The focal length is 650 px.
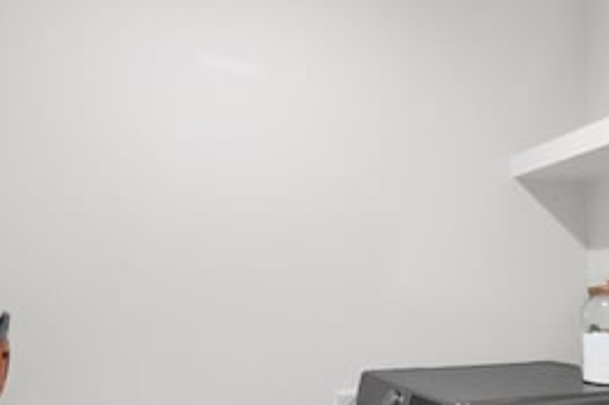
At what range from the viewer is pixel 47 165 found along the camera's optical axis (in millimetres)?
2080

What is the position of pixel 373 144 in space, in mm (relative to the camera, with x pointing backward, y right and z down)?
(-2243, 248, -189)

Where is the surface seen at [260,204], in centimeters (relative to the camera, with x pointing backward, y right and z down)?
(-216, -12, 2)

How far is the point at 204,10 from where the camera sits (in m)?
2.21

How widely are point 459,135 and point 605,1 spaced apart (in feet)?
2.47

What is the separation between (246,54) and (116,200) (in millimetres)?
602

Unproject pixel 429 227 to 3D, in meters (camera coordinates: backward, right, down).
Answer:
(-2.24, 0.44, 0.09)

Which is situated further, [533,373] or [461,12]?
[461,12]

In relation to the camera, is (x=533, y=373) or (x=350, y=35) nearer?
(x=533, y=373)

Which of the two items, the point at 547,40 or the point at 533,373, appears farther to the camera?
the point at 547,40

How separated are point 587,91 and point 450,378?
1311 mm

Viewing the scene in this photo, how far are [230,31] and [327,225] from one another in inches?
26.5

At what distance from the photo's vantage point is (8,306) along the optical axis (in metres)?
2.02

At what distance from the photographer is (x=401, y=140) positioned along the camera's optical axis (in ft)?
7.42

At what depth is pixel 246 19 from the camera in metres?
2.22

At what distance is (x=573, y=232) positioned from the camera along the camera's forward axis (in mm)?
2331

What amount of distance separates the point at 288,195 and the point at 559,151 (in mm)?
879

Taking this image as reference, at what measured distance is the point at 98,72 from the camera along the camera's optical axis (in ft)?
7.00

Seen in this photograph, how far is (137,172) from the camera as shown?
2119mm

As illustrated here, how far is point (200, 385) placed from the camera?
6.76 ft

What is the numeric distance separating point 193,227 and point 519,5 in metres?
1.42
